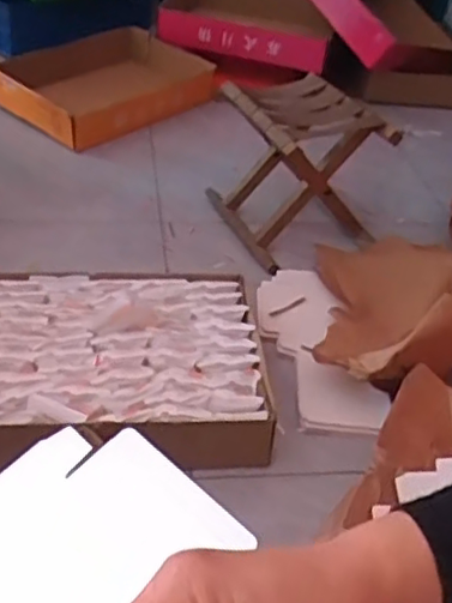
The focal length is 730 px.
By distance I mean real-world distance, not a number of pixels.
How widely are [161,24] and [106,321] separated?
124.6cm

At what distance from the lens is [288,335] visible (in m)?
1.22

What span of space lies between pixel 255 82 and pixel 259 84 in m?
0.01

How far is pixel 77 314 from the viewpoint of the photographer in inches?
42.94

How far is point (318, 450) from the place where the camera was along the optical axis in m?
1.06

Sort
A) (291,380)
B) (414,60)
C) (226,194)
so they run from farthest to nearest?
(414,60), (226,194), (291,380)

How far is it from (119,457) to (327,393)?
2.268 ft

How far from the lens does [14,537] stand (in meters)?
0.47

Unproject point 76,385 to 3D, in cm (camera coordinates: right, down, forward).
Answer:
(-20.1, 11.2, 98.8)

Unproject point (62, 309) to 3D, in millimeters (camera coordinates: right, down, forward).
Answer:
(-244, 12, 1093)

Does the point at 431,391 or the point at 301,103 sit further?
the point at 301,103

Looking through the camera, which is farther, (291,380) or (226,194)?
(226,194)

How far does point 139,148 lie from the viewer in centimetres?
169.7

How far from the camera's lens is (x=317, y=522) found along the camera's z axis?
38.21 inches

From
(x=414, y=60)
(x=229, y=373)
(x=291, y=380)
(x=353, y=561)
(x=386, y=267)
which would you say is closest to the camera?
(x=353, y=561)

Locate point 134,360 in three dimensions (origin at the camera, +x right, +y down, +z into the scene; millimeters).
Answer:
(-128, 82, 1033)

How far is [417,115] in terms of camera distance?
1990 mm

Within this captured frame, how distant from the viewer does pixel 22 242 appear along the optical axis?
54.08 inches

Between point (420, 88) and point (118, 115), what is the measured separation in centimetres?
84.6

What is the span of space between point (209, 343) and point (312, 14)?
4.000 feet

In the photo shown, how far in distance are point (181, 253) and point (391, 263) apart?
391mm

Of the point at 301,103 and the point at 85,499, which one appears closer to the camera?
the point at 85,499

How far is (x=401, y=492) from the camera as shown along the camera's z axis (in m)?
0.91
